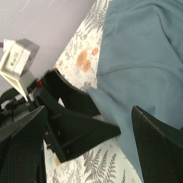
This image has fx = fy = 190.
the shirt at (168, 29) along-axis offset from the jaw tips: 162 millimeters
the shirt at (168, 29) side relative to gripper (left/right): right
